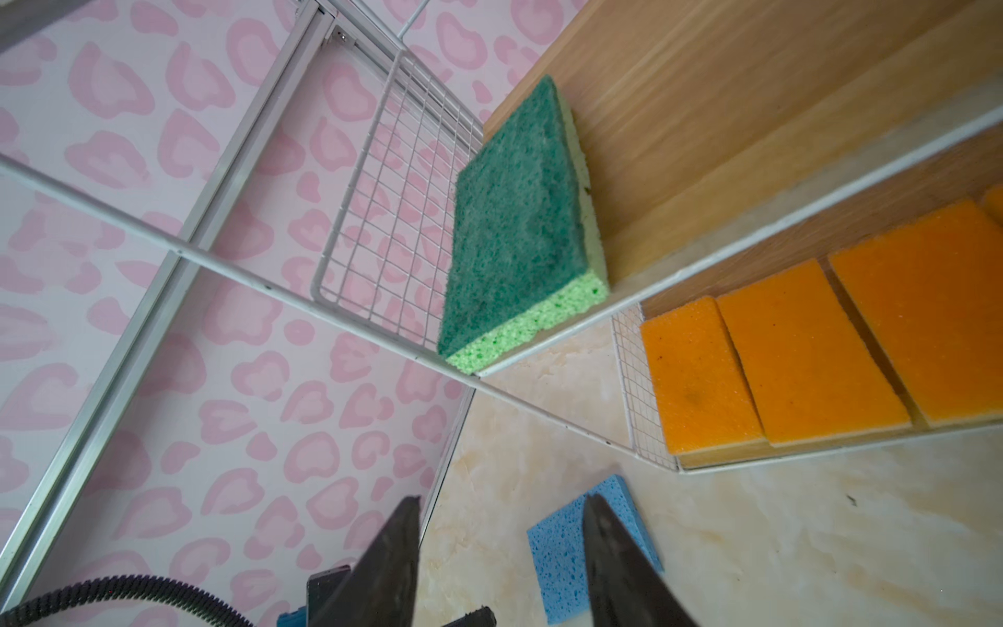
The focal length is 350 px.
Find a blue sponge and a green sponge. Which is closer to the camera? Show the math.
Blue sponge: pixel (555, 534), depth ≈ 34.9 cm
Green sponge: pixel (527, 275), depth ≈ 12.1 cm
Compare the depths: 12.1 < 34.9
Closer to the camera: green sponge
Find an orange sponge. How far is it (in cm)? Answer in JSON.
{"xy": [701, 390], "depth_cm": 28.5}
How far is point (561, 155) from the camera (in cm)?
12.8
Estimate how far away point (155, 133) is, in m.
0.385
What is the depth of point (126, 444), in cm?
39.0
